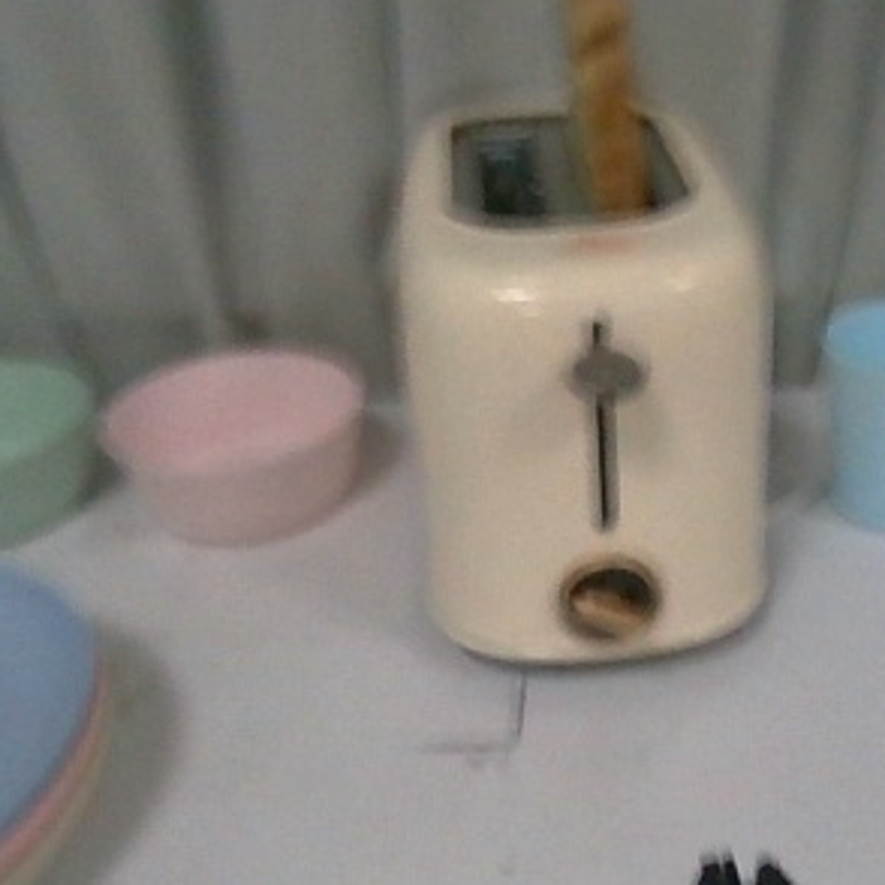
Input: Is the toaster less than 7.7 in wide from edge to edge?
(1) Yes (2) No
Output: (1) Yes
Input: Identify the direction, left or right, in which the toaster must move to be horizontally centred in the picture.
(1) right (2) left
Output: (2) left
